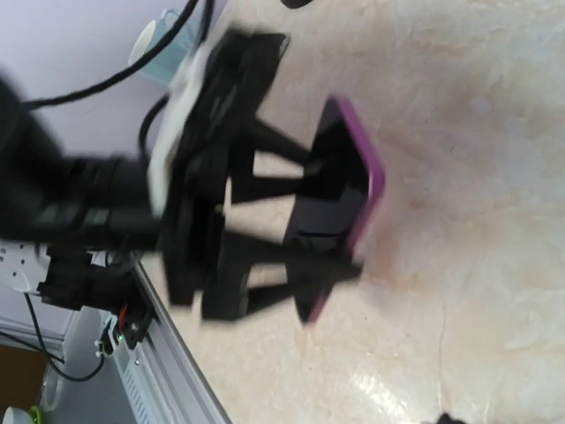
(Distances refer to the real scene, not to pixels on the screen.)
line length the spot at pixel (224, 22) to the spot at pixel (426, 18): 43.5 cm
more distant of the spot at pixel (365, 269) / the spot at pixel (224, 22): The spot at pixel (224, 22)
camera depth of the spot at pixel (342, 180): 22.2 cm
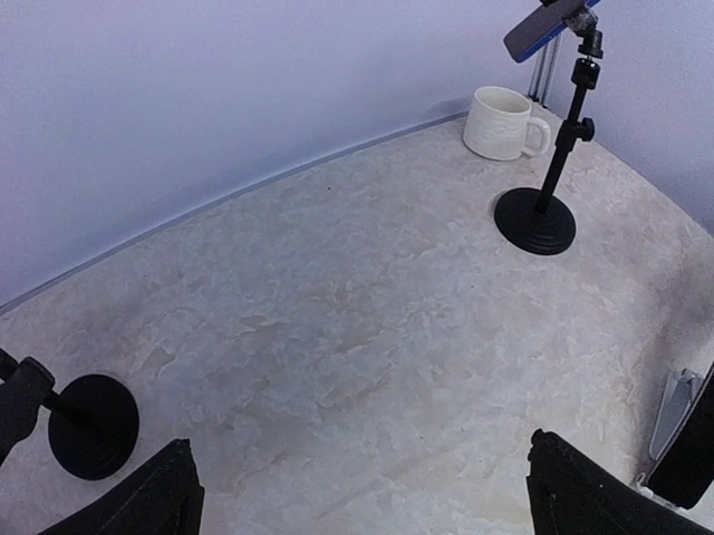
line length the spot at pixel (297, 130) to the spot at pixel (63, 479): 53.5 cm
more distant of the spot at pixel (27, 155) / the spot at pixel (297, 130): The spot at pixel (297, 130)
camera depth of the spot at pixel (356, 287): 42.2 cm
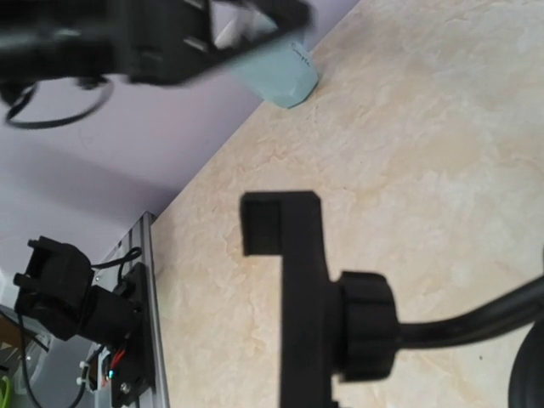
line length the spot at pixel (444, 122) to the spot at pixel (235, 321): 24.6 cm
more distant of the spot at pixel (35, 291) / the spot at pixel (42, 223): The spot at pixel (42, 223)
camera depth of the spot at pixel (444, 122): 32.6 cm
